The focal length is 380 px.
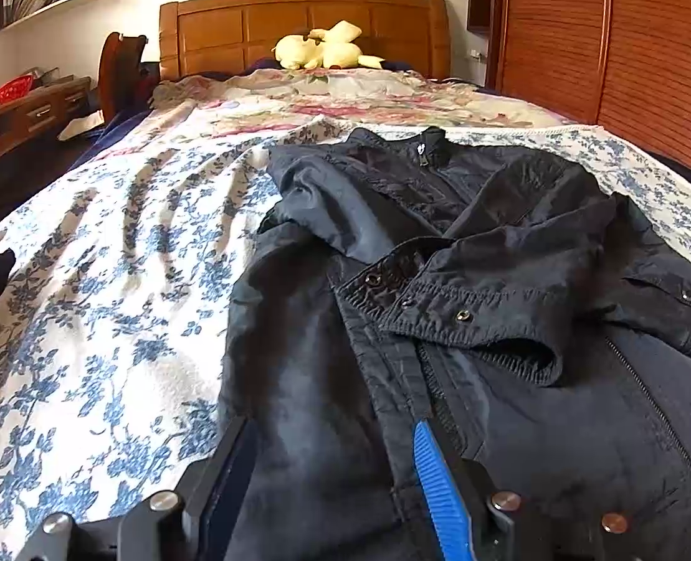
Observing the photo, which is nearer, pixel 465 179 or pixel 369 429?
pixel 369 429

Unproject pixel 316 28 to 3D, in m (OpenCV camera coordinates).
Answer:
(-0.129, -1.232, 1.566)

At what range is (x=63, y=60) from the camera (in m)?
1.36

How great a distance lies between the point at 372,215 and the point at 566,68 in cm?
134.5

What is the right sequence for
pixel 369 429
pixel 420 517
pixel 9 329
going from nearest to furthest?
pixel 420 517 → pixel 369 429 → pixel 9 329

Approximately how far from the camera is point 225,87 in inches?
52.08

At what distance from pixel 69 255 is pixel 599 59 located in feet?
4.84

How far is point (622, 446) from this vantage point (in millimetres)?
139

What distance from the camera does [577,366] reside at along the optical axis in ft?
0.62

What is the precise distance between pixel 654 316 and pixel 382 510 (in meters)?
0.25

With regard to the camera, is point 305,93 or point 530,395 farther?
point 305,93

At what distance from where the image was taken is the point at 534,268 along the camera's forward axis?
271 mm

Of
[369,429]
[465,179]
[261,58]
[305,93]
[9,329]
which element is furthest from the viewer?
[261,58]

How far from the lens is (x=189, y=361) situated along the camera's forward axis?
0.717ft

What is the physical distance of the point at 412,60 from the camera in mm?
1712

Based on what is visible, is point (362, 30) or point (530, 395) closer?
point (530, 395)

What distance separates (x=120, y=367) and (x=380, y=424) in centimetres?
16.1

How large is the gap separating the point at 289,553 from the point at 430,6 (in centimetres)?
222.1

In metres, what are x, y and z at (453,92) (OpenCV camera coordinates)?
(0.429, -0.767, 1.370)

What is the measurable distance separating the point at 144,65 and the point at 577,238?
1917mm

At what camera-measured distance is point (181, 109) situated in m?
1.06

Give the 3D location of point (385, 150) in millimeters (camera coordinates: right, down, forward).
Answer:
(60, -198, 559)

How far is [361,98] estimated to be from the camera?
1211 millimetres
